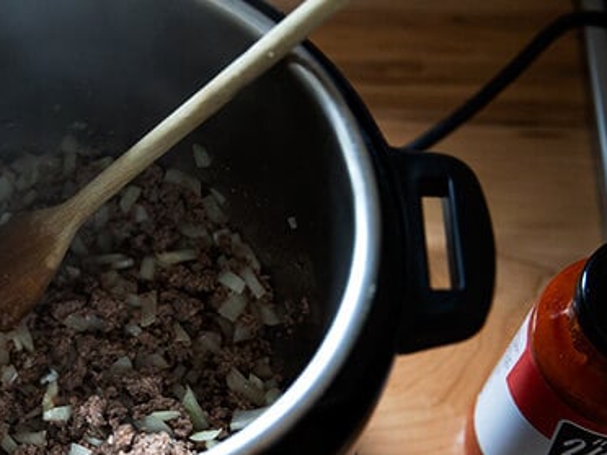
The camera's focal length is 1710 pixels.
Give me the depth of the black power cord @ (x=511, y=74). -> 85.2 centimeters.
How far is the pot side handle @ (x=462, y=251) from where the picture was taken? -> 63.6 centimeters.
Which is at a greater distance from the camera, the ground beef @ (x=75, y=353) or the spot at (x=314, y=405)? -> The ground beef @ (x=75, y=353).
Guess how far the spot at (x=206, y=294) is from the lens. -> 78.7 centimeters.
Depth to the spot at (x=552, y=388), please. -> 71.1 centimeters.
